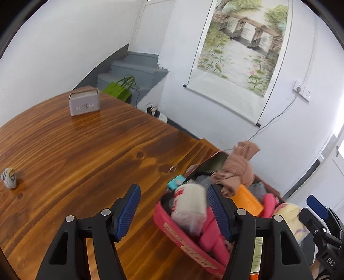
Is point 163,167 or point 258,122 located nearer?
point 163,167

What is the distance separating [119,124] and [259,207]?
0.368m

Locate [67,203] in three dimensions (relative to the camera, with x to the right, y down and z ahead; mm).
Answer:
(-174, 85, 151)

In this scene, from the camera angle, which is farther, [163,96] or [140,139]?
[163,96]

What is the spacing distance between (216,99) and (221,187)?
1070mm

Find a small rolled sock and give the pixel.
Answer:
(9, 178)

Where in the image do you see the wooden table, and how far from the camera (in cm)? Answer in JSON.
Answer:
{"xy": [86, 155], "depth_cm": 23.4}

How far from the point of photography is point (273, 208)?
134 millimetres

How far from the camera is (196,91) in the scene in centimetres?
114.0

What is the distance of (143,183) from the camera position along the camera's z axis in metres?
0.225

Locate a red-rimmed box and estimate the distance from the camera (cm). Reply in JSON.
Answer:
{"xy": [185, 243], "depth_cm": 12.7}

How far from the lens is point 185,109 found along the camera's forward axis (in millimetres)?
1305

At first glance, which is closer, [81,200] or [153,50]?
[81,200]

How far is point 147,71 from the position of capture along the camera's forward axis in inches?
45.75

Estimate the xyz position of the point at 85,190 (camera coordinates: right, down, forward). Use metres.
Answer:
(-0.151, 0.065, 0.181)

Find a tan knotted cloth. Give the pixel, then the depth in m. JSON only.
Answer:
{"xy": [236, 170], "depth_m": 0.186}

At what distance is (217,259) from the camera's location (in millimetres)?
104

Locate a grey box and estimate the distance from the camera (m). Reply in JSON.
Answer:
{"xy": [84, 104], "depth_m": 0.331}

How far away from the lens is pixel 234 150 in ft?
0.712

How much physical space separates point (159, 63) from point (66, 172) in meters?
1.501

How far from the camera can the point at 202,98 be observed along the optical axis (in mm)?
1129

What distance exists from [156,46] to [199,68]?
0.706 m
